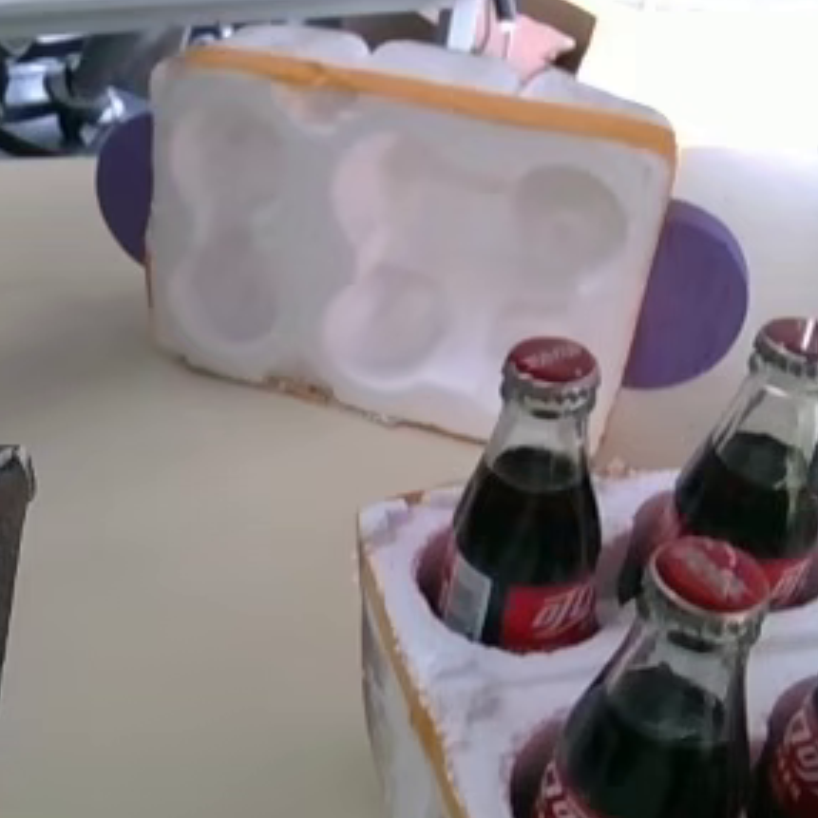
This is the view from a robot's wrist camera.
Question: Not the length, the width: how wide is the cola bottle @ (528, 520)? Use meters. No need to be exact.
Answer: Approx. 0.04 meters

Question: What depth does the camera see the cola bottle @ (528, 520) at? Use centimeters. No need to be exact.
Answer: Approx. 34 centimeters

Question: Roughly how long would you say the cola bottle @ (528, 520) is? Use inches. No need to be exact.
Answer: Approx. 4 inches

